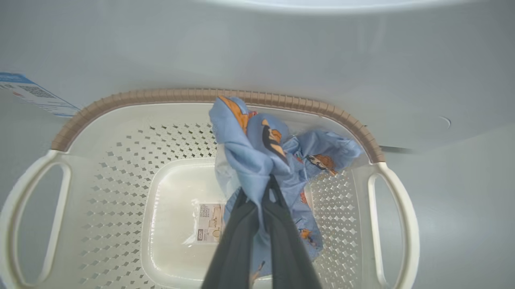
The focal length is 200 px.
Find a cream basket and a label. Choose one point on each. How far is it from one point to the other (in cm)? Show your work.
Cream basket: pixel (134, 143), depth ≈ 22.4 cm
Label: pixel (210, 229), depth ≈ 26.9 cm
Offset across the image ≈ 13.8 cm
Depth offset = 26.9 - 22.4 = 4.5 cm
Distance = √(offset across the image² + depth offset²) = √(13.8² + 4.5²) = 14.5 cm
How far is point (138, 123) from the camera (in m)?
0.196
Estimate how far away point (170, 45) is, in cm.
12.9
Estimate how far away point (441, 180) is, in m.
0.394
